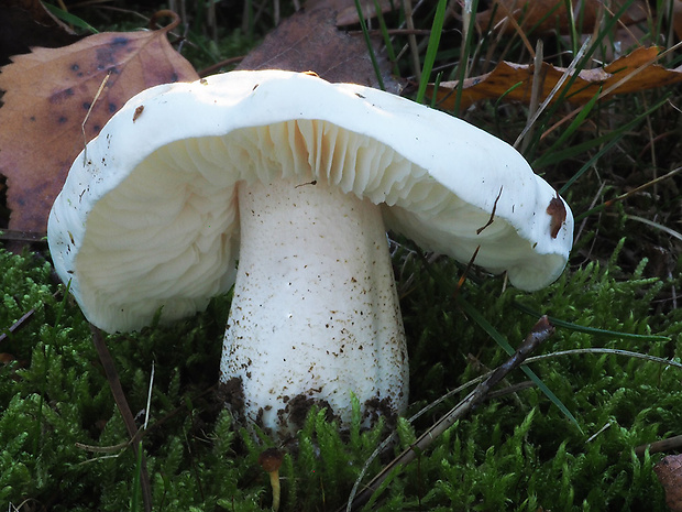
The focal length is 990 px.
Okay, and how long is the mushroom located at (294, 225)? Somewhere around 10 centimetres.
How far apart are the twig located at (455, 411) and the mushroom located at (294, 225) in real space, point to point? Just about 5 centimetres.
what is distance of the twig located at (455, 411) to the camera Its depth is about 17 centimetres.
